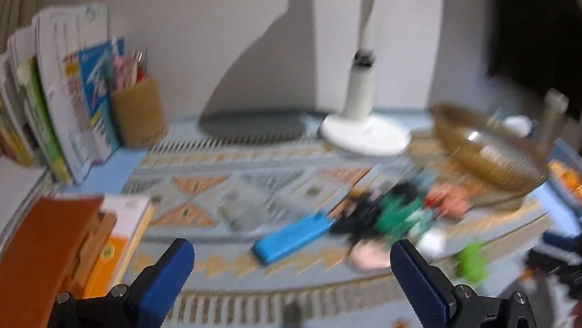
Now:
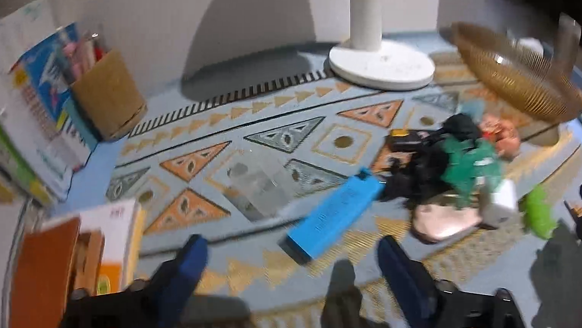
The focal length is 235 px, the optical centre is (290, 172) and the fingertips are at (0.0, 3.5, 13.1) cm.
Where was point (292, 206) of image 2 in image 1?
[264, 228]
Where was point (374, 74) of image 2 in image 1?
[355, 141]
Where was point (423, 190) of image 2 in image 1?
[364, 232]
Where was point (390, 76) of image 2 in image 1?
[369, 144]
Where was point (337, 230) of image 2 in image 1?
[290, 248]
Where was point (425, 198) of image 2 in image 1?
[363, 238]
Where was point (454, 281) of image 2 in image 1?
[372, 302]
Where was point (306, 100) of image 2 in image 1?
[296, 155]
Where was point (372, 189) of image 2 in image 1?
[324, 225]
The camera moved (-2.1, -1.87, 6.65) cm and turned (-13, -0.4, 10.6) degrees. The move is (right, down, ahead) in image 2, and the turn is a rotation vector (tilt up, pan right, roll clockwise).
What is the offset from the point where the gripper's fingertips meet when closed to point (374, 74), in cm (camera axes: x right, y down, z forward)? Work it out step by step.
In image 1: (355, 141)
Lens distortion: too large to triangulate
Depth by eye ≈ 25.7 cm
Right of the camera ≈ 10.3 cm
Down from the camera ≈ -12.0 cm
From the fingertips = (right, down, depth) − fingertips = (10.3, -12.0, 25.7) − (0.0, 3.5, 13.1) = (10.3, -15.5, 12.6) cm
Between the fingers? no
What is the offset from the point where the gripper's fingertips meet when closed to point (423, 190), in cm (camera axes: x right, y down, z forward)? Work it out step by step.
In image 1: (364, 232)
Lens distortion: too large to triangulate
Depth by eye ≈ 14.8 cm
Right of the camera ≈ 9.5 cm
Down from the camera ≈ 1.2 cm
From the fingertips = (right, down, depth) − fingertips = (9.5, 1.2, 14.8) − (0.0, 3.5, 13.1) = (9.5, -2.3, 1.7) cm
Between the fingers? no
